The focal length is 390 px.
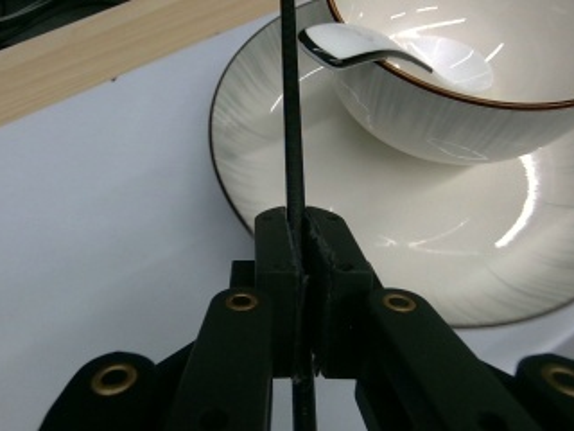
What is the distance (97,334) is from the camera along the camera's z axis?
0.525ft

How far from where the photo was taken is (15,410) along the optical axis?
0.481 ft

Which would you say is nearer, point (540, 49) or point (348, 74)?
point (348, 74)

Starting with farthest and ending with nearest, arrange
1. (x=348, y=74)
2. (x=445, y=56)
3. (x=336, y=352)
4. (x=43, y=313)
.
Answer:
(x=445, y=56) → (x=43, y=313) → (x=348, y=74) → (x=336, y=352)

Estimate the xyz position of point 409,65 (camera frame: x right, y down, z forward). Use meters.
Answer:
(0.043, -0.052, 0.138)

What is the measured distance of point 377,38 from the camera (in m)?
0.12

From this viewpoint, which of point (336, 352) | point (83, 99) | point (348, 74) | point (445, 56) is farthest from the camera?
point (83, 99)

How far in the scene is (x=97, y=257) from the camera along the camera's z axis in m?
0.17

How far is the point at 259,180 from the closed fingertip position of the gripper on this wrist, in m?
0.07

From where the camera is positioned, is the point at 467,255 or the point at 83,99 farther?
the point at 83,99

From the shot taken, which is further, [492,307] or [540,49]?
[540,49]

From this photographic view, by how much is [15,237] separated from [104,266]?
50 mm

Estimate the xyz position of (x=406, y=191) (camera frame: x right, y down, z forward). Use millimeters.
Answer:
(55, -11, 185)

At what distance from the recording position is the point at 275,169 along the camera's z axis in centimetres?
18.8

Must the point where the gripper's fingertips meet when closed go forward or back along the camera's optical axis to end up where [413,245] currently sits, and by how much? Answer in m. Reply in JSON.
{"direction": "forward", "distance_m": 0.059}

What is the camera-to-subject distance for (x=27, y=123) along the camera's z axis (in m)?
0.21

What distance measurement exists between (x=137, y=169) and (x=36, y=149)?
59mm

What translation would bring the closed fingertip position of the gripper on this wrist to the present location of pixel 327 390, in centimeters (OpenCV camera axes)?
(1.3, 6.0, 3.8)

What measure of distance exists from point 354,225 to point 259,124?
2.68 inches

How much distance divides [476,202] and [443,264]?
1.43 inches

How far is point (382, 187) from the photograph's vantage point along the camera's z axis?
18.6cm

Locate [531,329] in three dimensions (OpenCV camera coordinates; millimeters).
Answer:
(100, 47, 165)

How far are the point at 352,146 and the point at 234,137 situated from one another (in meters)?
0.06

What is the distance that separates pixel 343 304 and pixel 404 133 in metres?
0.09

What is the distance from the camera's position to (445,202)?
183 millimetres

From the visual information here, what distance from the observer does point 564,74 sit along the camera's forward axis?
0.16m

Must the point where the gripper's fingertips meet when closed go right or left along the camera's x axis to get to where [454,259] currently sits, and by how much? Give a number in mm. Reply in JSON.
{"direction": "right", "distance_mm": 69}
